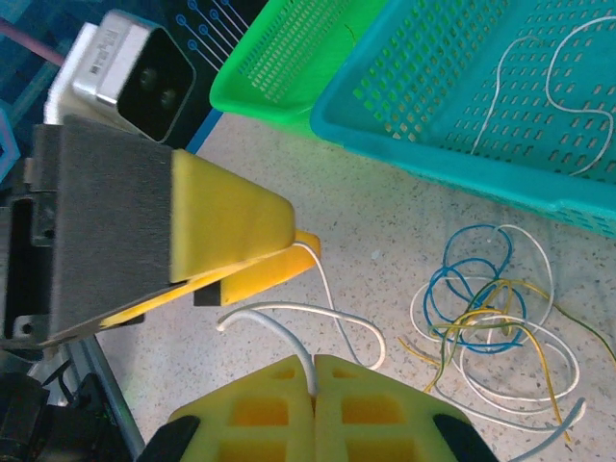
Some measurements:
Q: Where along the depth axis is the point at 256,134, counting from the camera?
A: 568 mm
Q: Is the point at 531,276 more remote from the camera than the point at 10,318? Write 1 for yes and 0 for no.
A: 1
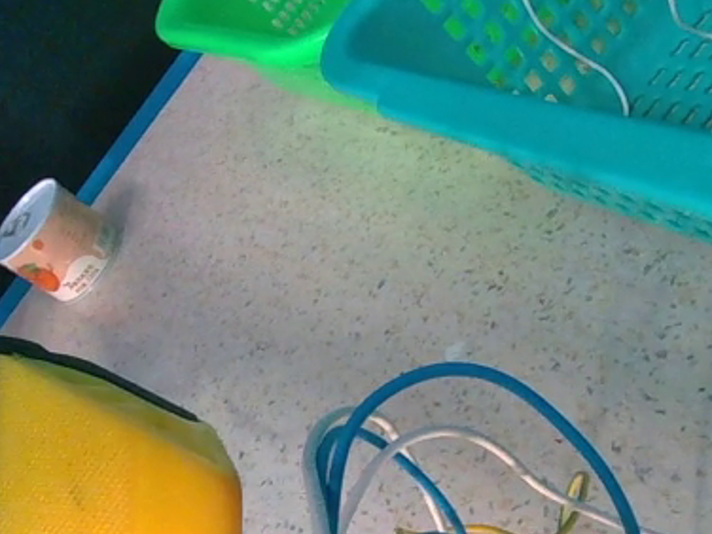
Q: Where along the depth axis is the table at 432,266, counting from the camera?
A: 340 mm
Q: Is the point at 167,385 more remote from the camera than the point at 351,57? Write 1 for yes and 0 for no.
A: 1
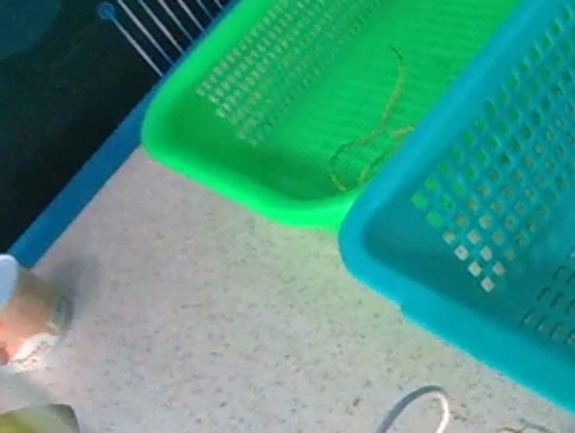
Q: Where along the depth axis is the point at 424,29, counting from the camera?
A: 595 mm
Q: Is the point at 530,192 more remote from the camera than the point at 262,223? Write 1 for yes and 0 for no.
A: 0
